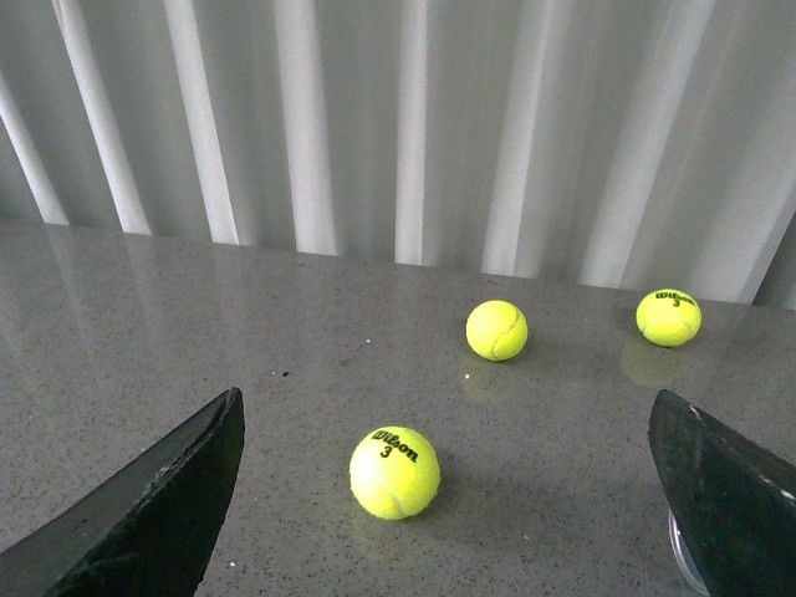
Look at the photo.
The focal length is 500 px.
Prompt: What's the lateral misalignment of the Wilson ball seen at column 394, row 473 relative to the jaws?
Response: Close to 1.1 centimeters left.

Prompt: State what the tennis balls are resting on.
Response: The tennis balls are resting on a dark, speckled grey surface.

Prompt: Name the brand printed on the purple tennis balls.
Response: The balls are yellow, and the brand is Wilson.

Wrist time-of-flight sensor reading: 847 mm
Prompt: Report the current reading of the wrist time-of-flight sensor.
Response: The wrist time-of-flight sensor reads 847 mm.

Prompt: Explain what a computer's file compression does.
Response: File compression encodes data more compactly so that it takes up less storage space and is quicker to send.

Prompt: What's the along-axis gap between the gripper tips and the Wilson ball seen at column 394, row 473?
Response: Approx. 16.7 centimeters.

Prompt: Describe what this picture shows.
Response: Three yellow tennis balls sit on a dark speckled surface in front of a pale grey curtain-like backdrop, with two black gripper fingers at the lower edges and part of a shiny object by the right one.

